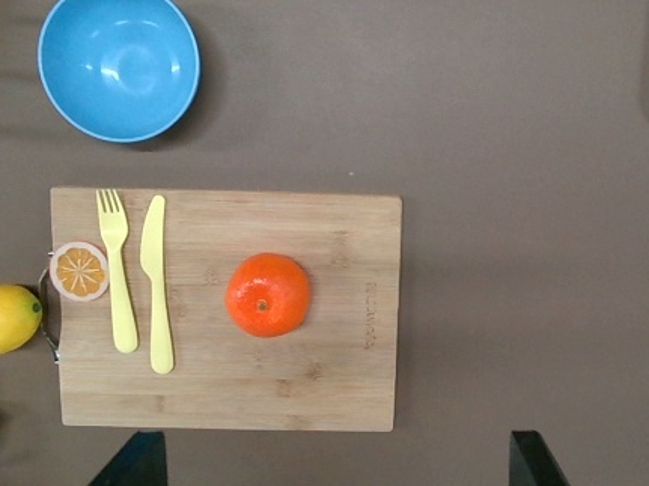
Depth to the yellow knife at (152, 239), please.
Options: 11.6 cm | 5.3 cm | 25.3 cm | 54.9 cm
54.9 cm
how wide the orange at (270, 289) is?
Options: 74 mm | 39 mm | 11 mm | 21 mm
74 mm
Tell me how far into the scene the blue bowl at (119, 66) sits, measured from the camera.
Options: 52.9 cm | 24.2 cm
52.9 cm
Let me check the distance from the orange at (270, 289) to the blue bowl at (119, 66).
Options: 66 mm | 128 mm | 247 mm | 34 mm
247 mm
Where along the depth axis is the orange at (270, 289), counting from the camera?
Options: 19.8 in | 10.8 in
19.8 in
